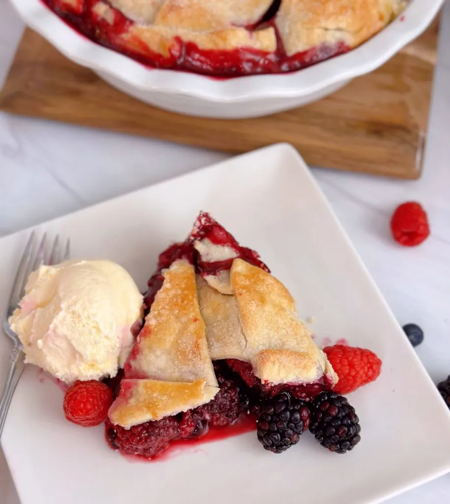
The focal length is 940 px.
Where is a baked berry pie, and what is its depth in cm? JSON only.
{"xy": [215, 350], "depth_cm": 37.5}
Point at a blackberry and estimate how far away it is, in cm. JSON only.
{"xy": [335, 422], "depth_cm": 36.4}
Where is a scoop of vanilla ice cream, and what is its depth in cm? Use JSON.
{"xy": [78, 319], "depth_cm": 37.2}
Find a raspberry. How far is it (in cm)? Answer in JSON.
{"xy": [352, 366], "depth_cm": 37.9}
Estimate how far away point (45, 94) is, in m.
0.463
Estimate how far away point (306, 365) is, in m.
0.368
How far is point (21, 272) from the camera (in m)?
0.408
